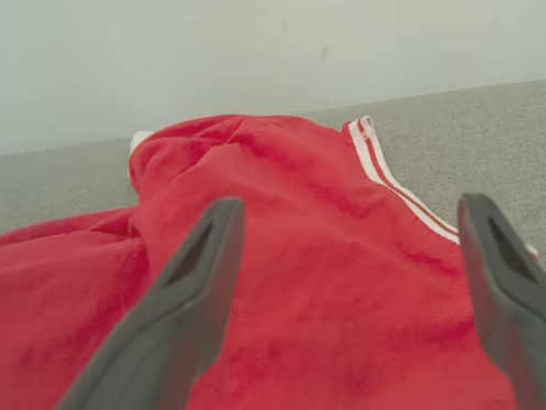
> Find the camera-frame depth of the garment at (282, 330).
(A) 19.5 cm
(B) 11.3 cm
(A)
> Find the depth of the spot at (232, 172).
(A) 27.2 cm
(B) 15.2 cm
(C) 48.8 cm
(A)
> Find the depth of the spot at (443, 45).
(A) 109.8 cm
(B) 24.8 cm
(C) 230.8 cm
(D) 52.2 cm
(D)
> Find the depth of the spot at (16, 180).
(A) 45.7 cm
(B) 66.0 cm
(A)
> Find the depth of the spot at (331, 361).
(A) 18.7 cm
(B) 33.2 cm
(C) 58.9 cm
(A)
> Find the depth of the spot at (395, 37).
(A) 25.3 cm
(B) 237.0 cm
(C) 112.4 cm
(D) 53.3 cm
(D)
